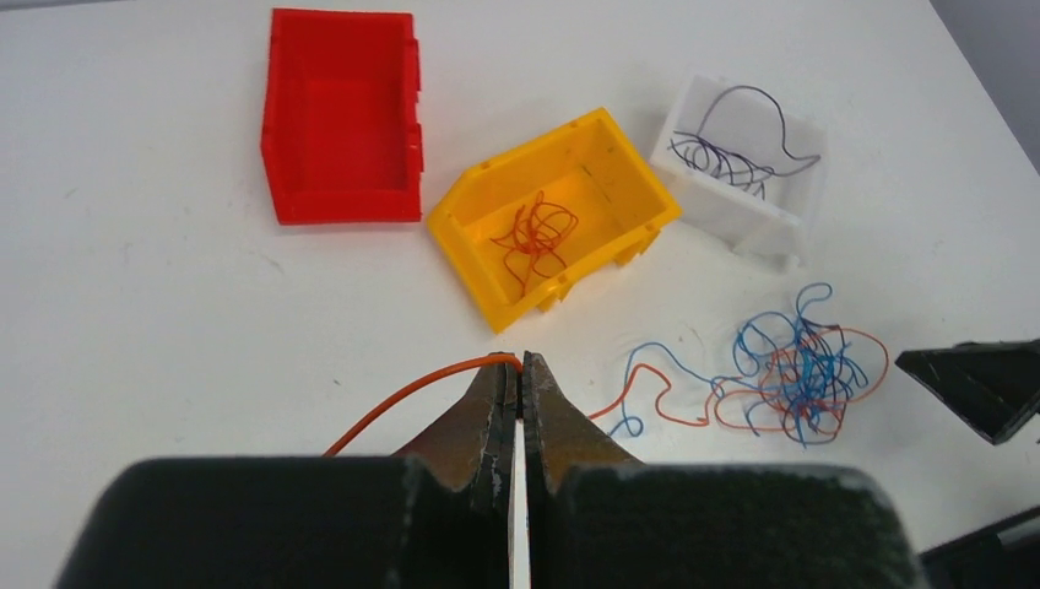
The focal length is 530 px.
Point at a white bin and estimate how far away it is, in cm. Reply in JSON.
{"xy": [763, 226], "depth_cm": 47.4}
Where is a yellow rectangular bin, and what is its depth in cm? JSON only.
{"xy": [561, 207], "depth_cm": 50.7}
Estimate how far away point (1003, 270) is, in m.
0.561
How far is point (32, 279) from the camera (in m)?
0.431
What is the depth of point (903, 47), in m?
0.651
